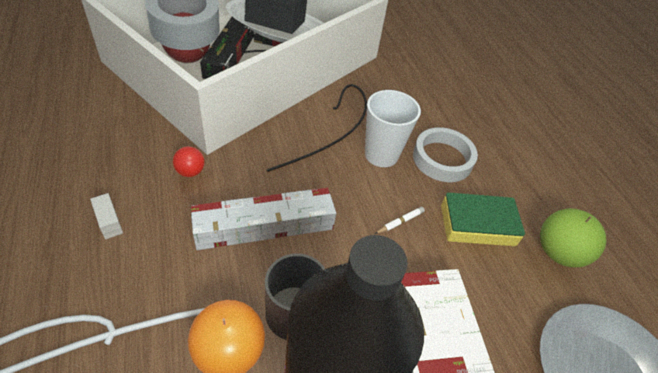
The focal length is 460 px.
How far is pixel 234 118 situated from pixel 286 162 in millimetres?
102

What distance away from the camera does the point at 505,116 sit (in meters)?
0.821

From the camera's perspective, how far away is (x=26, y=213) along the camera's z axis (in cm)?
59.7

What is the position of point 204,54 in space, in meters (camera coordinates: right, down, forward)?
(-0.217, -0.231, 0.808)

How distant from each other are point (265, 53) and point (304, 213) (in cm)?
24.7

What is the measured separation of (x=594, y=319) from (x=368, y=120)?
1.252 feet

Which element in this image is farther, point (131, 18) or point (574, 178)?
point (131, 18)

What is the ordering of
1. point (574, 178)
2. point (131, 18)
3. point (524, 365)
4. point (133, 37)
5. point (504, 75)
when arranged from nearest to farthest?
point (524, 365), point (133, 37), point (574, 178), point (131, 18), point (504, 75)

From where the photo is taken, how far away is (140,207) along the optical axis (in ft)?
2.034

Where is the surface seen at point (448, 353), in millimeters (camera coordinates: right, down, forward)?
(126, 177, 490)

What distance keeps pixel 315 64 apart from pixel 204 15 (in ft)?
0.625

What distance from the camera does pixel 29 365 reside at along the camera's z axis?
0.475m

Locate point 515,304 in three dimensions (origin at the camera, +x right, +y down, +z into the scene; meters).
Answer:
(0.234, 0.147, 0.581)

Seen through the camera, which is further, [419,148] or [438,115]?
[438,115]

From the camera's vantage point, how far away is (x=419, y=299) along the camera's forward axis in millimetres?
528

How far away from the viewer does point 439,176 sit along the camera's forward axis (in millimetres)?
698

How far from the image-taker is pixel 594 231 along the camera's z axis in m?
0.579

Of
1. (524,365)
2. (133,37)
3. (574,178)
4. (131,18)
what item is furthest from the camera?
(131,18)

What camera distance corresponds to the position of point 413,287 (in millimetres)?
538

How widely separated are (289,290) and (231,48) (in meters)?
0.453

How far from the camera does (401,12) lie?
1.022 meters

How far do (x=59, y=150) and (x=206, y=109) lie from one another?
0.758 feet
